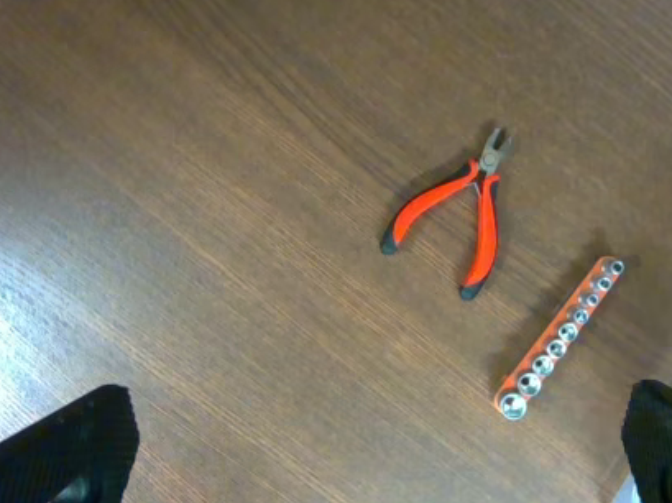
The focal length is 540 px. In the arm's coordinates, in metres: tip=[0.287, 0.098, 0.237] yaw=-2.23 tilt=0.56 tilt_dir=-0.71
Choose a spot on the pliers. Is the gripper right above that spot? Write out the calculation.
Pliers: at (475, 173)
Where the gripper would land: (372, 315)
Offset right in the picture ≈ 0.066 m
Offset up in the picture ≈ 0.091 m
Picture right, in the arm's axes = (cos(yaw), sin(yaw)) = (cos(-2.23), sin(-2.23)) = (-0.612, -0.790)
Picture up, in the arm's axes = (-sin(yaw), cos(yaw)) = (0.790, -0.612)
Move = offset right × picture right + offset up × picture up = 0.066 × (-0.612, -0.790) + 0.091 × (0.790, -0.612) = (0.031, -0.108) m
New position = tip + move = (0.287, 0.098) + (0.031, -0.108) = (0.318, -0.010) m
Distance to move = √(0.031² + (-0.108)²) = 0.112 m
Lined up (within 0.02 m)? 0.112 ≥ 0.02, so no
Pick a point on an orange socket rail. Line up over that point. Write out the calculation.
Orange socket rail: at (523, 383)
Where the gripper would land: (372, 315)
Offset right in the picture ≈ 0.093 m
Offset up in the picture ≈ -0.040 m
Picture right, in the arm's axes = (cos(yaw), sin(yaw)) = (cos(-2.23), sin(-2.23)) = (-0.612, -0.790)
Picture up, in the arm's axes = (-sin(yaw), cos(yaw)) = (0.790, -0.612)
Move = offset right × picture right + offset up × picture up = 0.093 × (-0.612, -0.790) + (-0.040) × (0.790, -0.612) = (-0.089, -0.049) m
New position = tip + move = (0.287, 0.098) + (-0.089, -0.049) = (0.198, 0.049) m
Distance to move = √((-0.089)² + (-0.049)²) = 0.102 m
Lined up already (within 0.02 m)? 0.102 ≥ 0.02, so no
